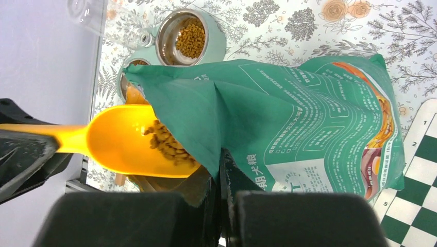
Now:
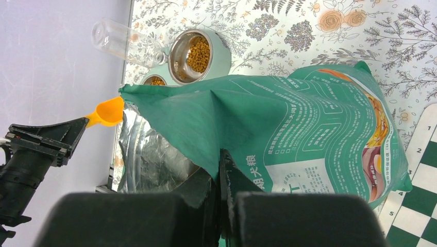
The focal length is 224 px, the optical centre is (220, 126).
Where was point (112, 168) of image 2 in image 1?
[85, 160]
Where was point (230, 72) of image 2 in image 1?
[225, 59]
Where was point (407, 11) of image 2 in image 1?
[411, 5]
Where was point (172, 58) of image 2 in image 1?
[160, 41]
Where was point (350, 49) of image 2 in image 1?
[352, 41]
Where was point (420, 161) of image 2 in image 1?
[415, 154]
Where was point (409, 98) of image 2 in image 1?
[408, 92]
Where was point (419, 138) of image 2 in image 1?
[415, 132]
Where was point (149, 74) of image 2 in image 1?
[132, 57]
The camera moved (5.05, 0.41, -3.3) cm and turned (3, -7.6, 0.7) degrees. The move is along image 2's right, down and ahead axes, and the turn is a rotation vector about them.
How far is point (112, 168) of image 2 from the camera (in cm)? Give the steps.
Match in image 1: (85, 160)
Lens distortion: small
With the camera's turn undone = (85, 160) rotated by (-3, 7.6, -0.7) degrees = (122, 171)
Disparity in x = 122 − 112 = 10 px
Pixels from centre = 122 − 220 = -98 px
Depth = (focal length × move right − pixels from centre × move ahead) / disparity = (224 × 5.05 − (-98) × (-3.3)) / 10 = (1131.2 − 323.4) / 10 = 807.8 / 10 = 80.8 cm
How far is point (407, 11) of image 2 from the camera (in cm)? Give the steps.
Match in image 1: (411, 5)
Lens distortion: small
With the camera's turn undone = (411, 5) rotated by (-3, 7.6, -0.7) degrees = (461, 2)
Disparity in x = 461 − 407 = 54 px
Pixels from centre = 461 − 220 = 241 px
Depth = (focal length × move right − pixels from centre × move ahead) / disparity = (224 × 5.05 − 241 × (-3.3)) / 54 = (1131.2 − (-795.3)) / 54 = 1926.5 / 54 = 35.7 cm
